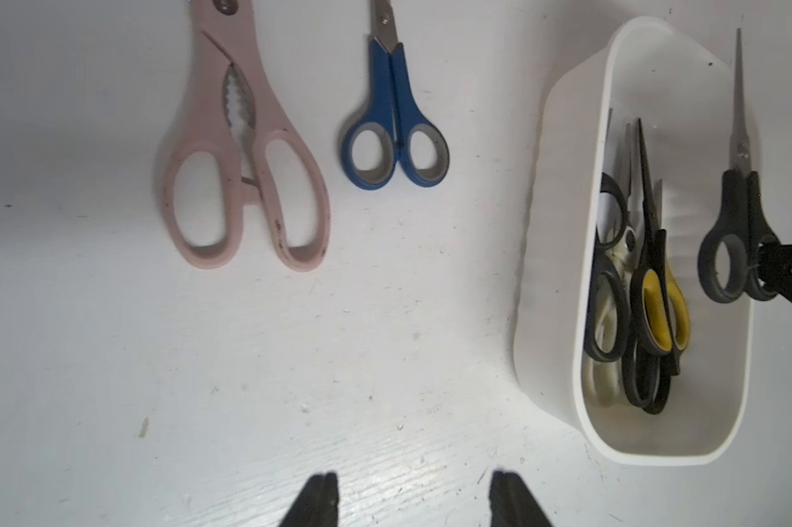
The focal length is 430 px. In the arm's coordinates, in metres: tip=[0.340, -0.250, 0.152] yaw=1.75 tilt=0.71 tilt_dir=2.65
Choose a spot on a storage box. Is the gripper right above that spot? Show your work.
Storage box: at (547, 270)
Spot straight below the gripper: (286, 372)
Offset right in the image ≈ 0.142 m
Offset up in the image ≈ 0.047 m
Image right, in the arm's axes = (cos(yaw), sin(yaw)) = (cos(1.75), sin(1.75)) = (-0.178, 0.984)
Image up, in the arm's axes = (-sin(yaw), cos(yaw)) = (-0.984, -0.178)
Move = offset right · image right + offset up · image up = 0.142 · (-0.178, 0.984) + 0.047 · (-0.984, -0.178) = (-0.072, 0.131) m
Target = tip + move = (0.340, -0.250) + (-0.072, 0.131) = (0.268, -0.119) m
Length of the move = √((-0.072)² + 0.131²) = 0.149 m
Lined up (within 0.02 m)? 0.149 ≥ 0.02, so no
